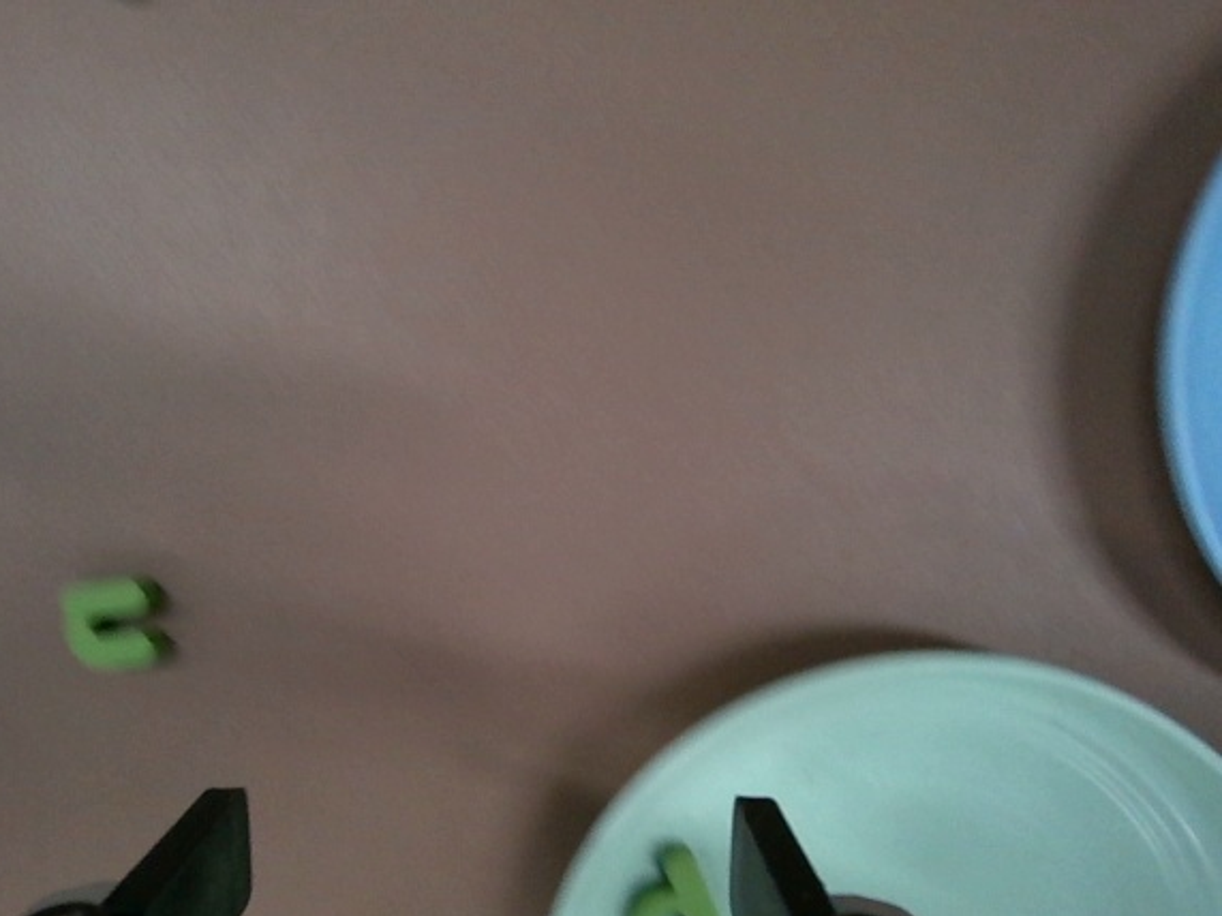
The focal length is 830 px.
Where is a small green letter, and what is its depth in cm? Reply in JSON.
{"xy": [116, 621], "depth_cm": 23.4}
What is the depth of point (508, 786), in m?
0.234
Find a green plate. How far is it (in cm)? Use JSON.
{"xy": [966, 795], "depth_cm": 22.3}
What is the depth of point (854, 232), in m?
0.215
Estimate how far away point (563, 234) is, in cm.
21.8
